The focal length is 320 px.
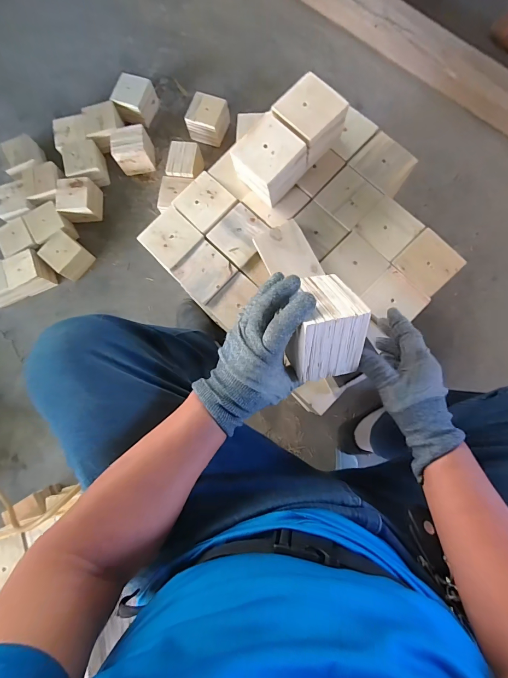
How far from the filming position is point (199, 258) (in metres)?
0.588

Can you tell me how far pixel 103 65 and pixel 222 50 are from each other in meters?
0.447

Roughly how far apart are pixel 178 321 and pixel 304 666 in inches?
28.23

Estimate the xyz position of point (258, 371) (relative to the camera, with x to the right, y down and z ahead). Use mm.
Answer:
(5, 35, 352)

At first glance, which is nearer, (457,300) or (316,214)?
(316,214)

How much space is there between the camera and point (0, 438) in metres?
0.873

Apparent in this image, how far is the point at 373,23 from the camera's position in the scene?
902 mm

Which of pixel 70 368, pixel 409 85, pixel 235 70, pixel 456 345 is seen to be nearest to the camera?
pixel 70 368

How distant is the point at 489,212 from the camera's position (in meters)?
0.862

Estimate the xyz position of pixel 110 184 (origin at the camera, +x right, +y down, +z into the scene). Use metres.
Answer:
(-0.428, -0.460, 0.980)

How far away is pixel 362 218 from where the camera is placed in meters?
0.578

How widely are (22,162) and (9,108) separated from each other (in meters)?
0.283

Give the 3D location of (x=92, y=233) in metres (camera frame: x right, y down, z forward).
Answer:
(-0.472, -0.308, 0.959)

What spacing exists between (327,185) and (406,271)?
0.695ft

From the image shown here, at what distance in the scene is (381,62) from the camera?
0.919 meters

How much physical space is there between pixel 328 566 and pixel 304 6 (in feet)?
4.478

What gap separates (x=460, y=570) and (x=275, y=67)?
1244 mm

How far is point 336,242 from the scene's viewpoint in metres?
0.572

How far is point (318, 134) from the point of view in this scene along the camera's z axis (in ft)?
1.750

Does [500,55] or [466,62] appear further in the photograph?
[500,55]

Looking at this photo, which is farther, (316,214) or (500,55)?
(500,55)

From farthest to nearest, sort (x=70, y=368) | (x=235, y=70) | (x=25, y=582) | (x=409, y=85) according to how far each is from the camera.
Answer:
(x=235, y=70) > (x=409, y=85) > (x=70, y=368) > (x=25, y=582)

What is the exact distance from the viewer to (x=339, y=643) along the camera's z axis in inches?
8.06
